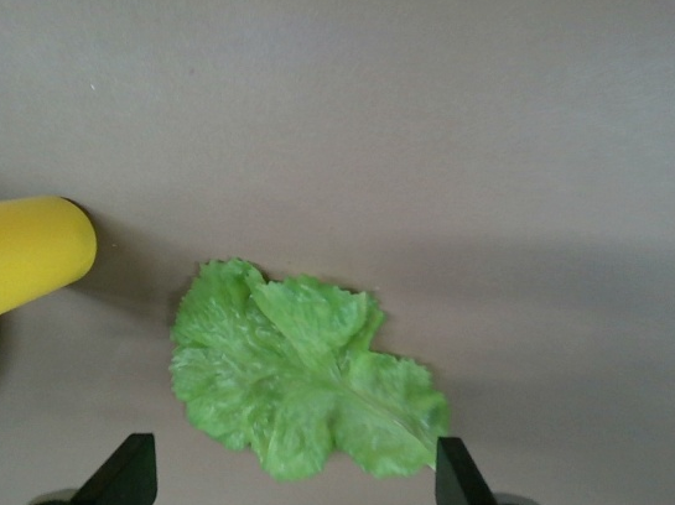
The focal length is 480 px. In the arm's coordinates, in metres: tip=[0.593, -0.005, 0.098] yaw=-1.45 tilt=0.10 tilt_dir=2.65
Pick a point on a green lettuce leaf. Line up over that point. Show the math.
Green lettuce leaf: pixel (276, 373)
Going straight down, the gripper lands at: (318, 355)
Error right in the picture ≈ -0.023 m
Error up in the picture ≈ -0.013 m
Picture right, in the arm's axes = (cos(yaw), sin(yaw)) = (cos(-1.45), sin(-1.45)) = (0.121, -0.993)
Picture up, in the arm's axes = (-sin(yaw), cos(yaw)) = (0.993, 0.121)
Move = error right × picture right + error up × picture up = -0.023 × (0.121, -0.993) + (-0.013) × (0.993, 0.121) = (-0.016, 0.021) m
New position = tip + move = (0.593, -0.005) + (-0.016, 0.021) = (0.577, 0.016) m
Distance to move = √((-0.016)² + 0.021²) = 0.026 m
Lined up already (within 0.02 m)? 0.026 ≥ 0.02, so no
